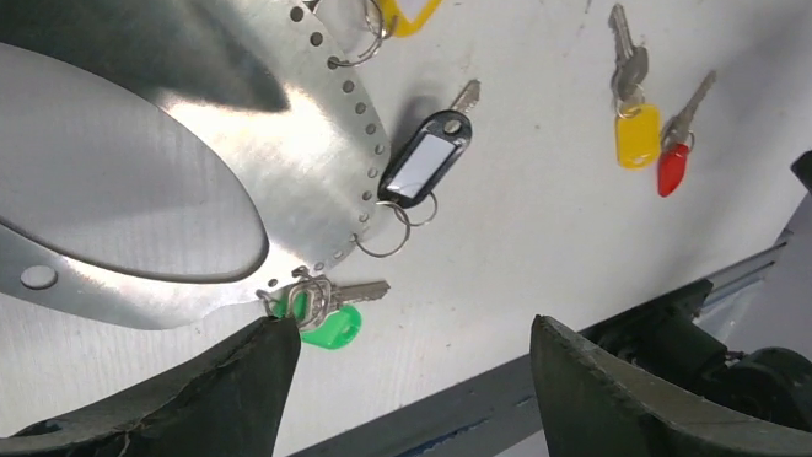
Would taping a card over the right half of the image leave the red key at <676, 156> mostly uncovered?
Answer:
no
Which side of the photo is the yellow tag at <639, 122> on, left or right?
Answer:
right
